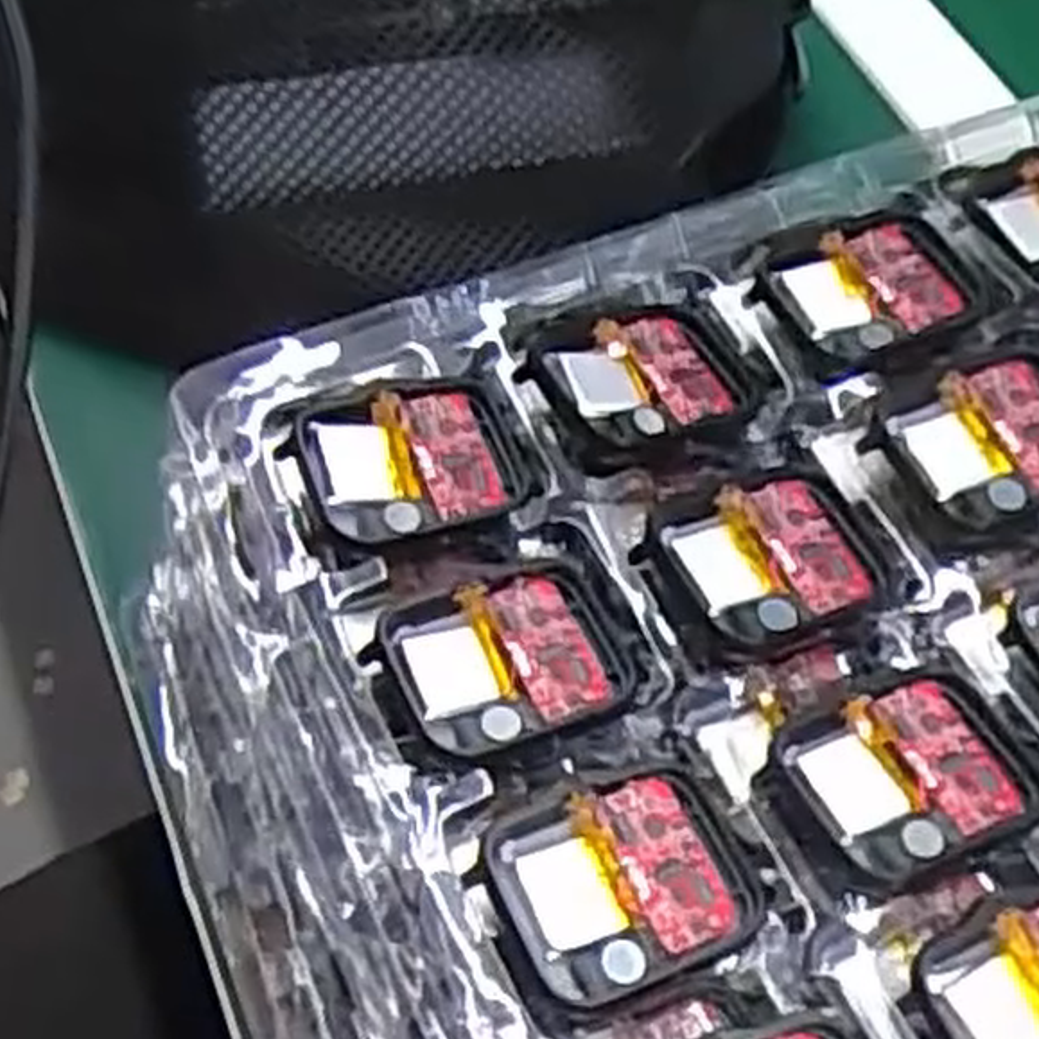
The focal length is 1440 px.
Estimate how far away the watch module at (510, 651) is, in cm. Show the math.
Edges: (403, 705), (616, 629)
Physical span ≈ 4.2 cm
Span in the image = √((616 − 403)² + (705 − 629)²) = 226 px
Distance = focal length × physical span / span in the image = 1440 × 4.2 / 226 = 26.8 cm
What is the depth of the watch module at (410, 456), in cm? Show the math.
Edges: (317, 513), (519, 453)
Physical span ≈ 4.2 cm
Span in the image = √((519 − 317)² + (513 − 453)²) = 211 px
Distance = focal length × physical span / span in the image = 1440 × 4.2 / 211 = 28.7 cm
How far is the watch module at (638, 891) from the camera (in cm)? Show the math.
Edges: (505, 958), (744, 863)
Physical span ≈ 4.4 cm
Span in the image = √((744 − 505)² + (958 − 863)²) = 257 px
Distance = focal length × physical span / span in the image = 1440 × 4.4 / 257 = 24.7 cm
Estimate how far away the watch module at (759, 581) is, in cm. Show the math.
Edges: (662, 610), (865, 535)
Physical span ≈ 4.2 cm
Span in the image = √((865 − 662)² + (610 − 535)²) = 216 px
Distance = focal length × physical span / span in the image = 1440 × 4.2 / 216 = 28.0 cm
